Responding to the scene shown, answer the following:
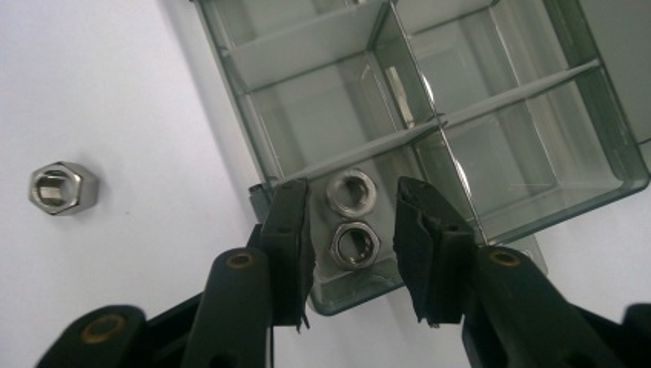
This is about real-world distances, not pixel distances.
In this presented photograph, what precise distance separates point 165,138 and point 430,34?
0.440 ft

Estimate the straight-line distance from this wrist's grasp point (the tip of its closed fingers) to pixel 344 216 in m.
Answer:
0.04

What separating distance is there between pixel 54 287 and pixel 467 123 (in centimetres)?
20.3

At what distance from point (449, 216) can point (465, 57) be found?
0.376ft

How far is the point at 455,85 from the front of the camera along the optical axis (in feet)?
0.52

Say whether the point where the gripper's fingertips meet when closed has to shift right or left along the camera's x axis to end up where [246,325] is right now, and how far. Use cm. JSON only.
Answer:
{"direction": "left", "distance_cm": 2.1}

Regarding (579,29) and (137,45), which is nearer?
(579,29)

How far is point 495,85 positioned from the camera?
0.524 feet

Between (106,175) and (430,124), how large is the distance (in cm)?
14.1

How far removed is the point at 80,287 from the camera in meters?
0.15

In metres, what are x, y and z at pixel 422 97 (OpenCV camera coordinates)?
(0.035, -0.031, 0.120)

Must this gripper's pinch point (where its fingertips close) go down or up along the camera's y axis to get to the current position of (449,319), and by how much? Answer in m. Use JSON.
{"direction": "down", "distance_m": 0.025}

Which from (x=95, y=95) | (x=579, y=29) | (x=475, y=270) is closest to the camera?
(x=475, y=270)

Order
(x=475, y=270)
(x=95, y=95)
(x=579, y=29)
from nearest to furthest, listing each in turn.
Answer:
(x=475, y=270) < (x=579, y=29) < (x=95, y=95)

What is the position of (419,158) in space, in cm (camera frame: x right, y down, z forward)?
(4.3, -1.1, 15.2)

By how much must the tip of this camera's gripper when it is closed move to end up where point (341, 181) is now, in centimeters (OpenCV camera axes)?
(-0.1, -0.7, 3.9)

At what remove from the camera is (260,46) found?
11.8 cm

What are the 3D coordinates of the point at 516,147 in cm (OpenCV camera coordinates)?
(9.2, -1.7, 15.9)

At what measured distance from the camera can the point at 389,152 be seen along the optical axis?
0.16m

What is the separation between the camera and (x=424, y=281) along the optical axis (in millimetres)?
77

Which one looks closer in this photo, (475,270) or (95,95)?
(475,270)

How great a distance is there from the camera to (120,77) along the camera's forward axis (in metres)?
0.15

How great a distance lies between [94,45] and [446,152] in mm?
162

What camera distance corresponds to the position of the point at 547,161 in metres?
0.16

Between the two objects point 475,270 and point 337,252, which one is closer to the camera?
point 475,270

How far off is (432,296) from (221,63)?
0.319 feet

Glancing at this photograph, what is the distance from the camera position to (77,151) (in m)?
0.15
